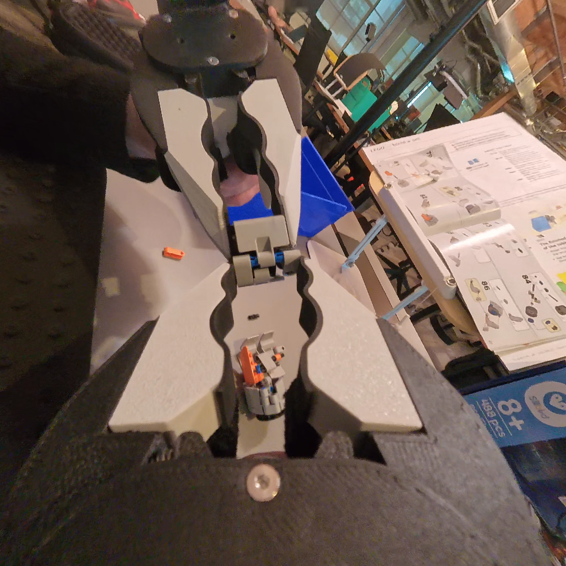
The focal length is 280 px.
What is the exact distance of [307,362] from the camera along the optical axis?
7.7 centimetres

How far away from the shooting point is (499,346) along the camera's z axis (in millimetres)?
349

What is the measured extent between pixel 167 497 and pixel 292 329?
14.17 inches

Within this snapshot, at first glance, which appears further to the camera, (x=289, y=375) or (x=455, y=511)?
(x=289, y=375)

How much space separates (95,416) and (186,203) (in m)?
0.381

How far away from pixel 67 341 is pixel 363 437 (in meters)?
0.220

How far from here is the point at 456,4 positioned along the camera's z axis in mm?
4933

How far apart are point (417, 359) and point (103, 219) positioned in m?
0.330

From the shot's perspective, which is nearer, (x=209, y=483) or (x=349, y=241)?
(x=209, y=483)

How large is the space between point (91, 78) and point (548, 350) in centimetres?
54.0

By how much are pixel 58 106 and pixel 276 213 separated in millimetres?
224

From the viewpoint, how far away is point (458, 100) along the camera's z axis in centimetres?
206.3

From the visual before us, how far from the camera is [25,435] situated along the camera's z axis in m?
0.156

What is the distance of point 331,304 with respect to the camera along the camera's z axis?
100 mm

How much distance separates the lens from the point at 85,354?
0.199 meters

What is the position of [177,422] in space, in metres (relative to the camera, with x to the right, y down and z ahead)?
(-0.024, 0.031, 0.061)

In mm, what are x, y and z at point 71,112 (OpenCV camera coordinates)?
(-178, -143, 228)

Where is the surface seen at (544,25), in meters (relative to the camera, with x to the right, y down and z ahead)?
(4.176, -4.156, 4.912)

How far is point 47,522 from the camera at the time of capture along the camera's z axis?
0.044m

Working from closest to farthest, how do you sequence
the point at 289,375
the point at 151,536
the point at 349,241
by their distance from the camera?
the point at 151,536, the point at 289,375, the point at 349,241

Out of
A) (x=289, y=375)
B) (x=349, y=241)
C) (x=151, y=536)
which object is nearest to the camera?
(x=151, y=536)

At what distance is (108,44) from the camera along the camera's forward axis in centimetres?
42.2

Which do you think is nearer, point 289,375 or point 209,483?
point 209,483
